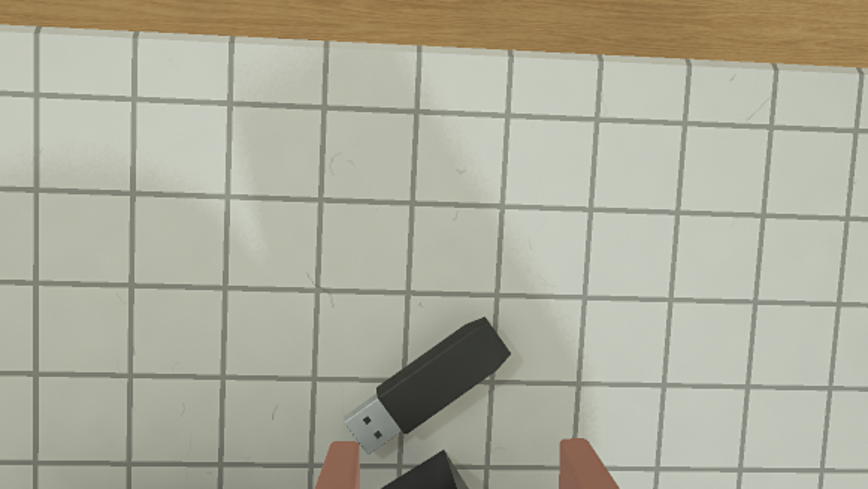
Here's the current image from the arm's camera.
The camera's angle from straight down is 13°.
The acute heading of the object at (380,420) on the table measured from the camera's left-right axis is 35°.
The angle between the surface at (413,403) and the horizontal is 0°.
